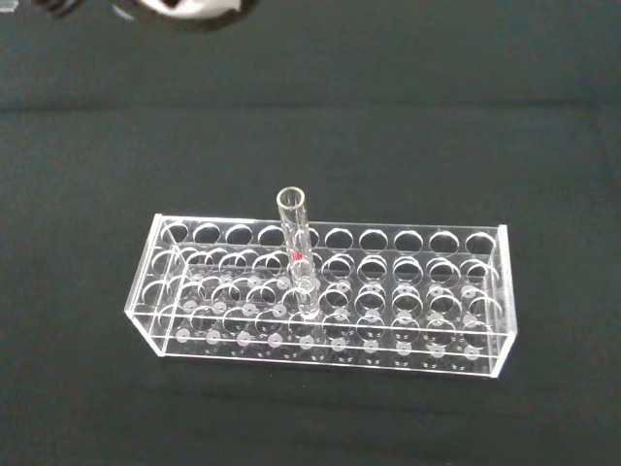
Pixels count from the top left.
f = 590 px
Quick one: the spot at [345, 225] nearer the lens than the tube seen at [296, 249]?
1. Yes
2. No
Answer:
2
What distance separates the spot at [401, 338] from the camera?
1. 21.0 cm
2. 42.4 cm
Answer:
2
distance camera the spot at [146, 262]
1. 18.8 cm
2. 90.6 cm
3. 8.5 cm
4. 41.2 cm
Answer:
4
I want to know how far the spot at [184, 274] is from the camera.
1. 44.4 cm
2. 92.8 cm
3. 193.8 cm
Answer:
1
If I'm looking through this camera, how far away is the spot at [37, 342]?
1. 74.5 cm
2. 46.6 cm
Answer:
2
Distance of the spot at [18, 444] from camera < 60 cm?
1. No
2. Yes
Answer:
2
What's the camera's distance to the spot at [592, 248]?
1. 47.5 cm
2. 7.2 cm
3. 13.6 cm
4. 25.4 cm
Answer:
1
